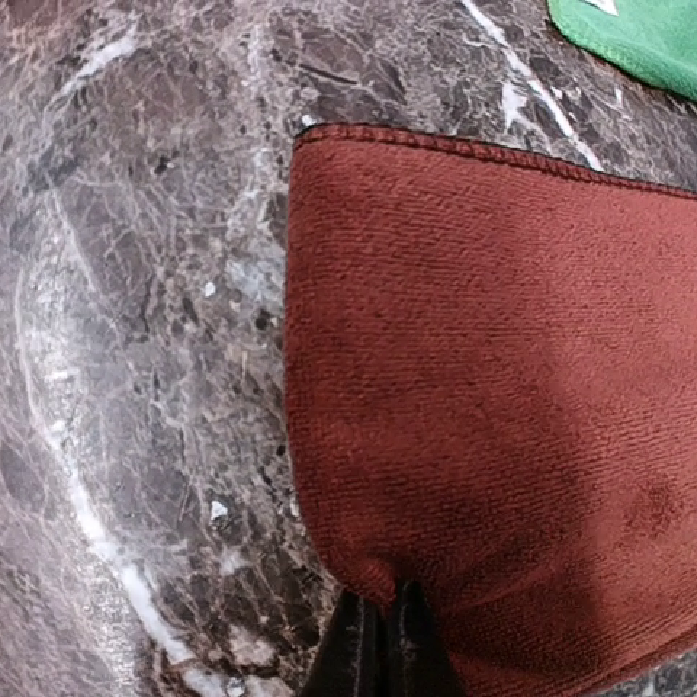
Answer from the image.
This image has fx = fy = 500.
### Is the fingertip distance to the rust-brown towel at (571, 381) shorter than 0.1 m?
yes

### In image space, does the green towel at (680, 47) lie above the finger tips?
yes

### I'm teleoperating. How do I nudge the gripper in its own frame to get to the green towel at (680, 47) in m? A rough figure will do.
0.14 m right, 0.14 m up and 0.16 m forward

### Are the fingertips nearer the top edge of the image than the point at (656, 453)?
no

